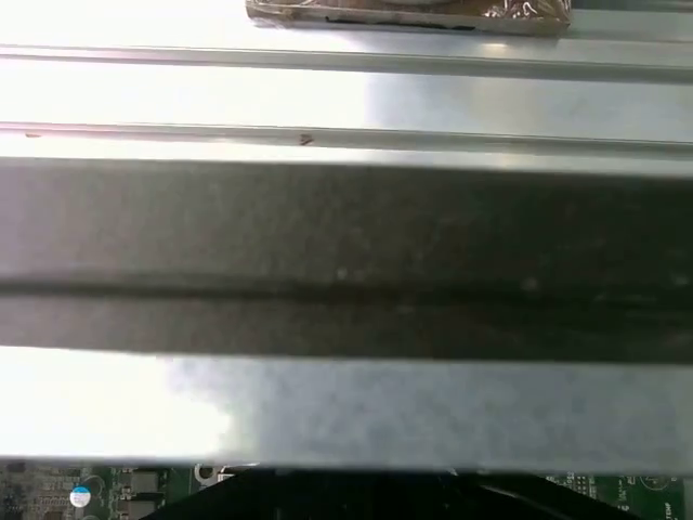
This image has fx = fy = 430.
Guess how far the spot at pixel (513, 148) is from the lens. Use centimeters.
21.1cm
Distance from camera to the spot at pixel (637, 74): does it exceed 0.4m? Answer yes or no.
No
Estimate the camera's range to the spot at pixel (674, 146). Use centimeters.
21.2cm
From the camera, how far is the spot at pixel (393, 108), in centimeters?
21.3cm
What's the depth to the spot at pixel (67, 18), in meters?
0.212m
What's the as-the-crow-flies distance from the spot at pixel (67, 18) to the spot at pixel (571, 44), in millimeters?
254mm
